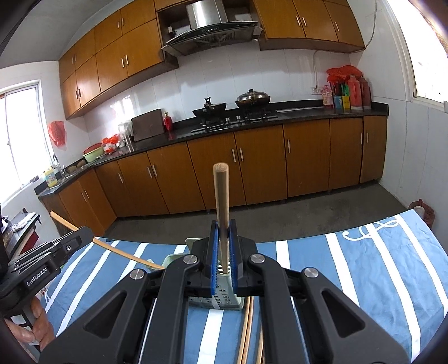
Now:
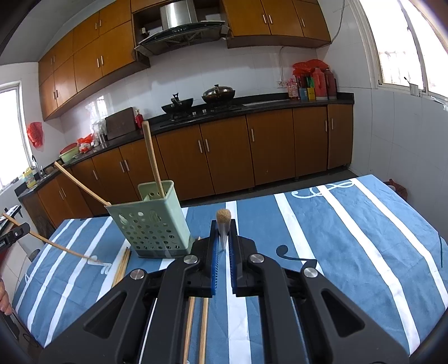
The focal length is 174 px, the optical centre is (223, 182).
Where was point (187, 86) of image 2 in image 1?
[218, 89]
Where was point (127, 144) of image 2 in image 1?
[156, 149]
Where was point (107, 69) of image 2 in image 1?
[133, 69]
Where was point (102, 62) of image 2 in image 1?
[127, 61]
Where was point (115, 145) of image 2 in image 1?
[142, 149]
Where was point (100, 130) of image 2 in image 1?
[127, 131]
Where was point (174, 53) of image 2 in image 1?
[203, 54]
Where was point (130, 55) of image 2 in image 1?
[157, 55]
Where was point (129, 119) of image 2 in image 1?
[157, 121]
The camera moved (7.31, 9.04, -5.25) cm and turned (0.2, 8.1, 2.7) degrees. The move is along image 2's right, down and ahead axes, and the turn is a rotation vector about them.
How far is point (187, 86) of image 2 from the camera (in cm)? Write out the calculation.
Match in image 1: (218, 89)
Lens distortion: too large to triangulate
Estimated depth ≈ 164.8 cm
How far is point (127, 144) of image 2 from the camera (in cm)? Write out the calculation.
Match in image 1: (156, 149)
Lens distortion: too large to triangulate
Estimated depth ≈ 132.3 cm
